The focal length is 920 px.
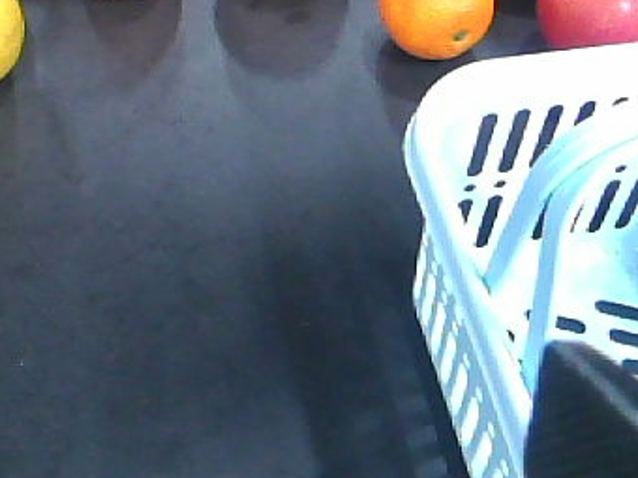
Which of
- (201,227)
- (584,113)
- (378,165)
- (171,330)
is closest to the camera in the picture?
(584,113)

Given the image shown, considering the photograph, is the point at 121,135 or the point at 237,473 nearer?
the point at 237,473

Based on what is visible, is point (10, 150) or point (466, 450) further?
point (10, 150)

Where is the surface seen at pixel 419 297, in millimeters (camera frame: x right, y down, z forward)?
(52, 30, 494)

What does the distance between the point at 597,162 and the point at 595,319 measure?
0.254 metres

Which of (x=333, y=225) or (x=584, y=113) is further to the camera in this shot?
(x=333, y=225)

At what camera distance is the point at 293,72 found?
625 mm

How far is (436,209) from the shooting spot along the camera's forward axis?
376 mm

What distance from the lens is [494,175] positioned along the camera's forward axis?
1.565 feet

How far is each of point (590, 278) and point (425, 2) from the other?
0.197 metres

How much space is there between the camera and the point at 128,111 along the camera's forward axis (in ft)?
1.944

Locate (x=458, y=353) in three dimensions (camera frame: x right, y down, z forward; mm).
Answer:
(64, 52, 441)

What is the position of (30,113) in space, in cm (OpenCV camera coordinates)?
(-18.5, -8.1, 58.4)

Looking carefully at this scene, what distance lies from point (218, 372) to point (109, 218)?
4.67 inches

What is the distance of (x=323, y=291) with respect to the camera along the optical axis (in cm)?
52.8

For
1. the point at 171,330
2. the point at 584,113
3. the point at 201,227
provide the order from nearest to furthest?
1. the point at 584,113
2. the point at 171,330
3. the point at 201,227

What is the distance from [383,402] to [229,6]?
1.031ft

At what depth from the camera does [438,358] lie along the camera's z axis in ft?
1.587

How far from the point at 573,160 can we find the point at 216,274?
0.891 ft

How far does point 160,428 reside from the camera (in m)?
0.474

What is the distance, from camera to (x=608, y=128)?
0.294 m

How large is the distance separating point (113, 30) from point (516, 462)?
428 mm

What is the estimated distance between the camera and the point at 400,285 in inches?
21.10
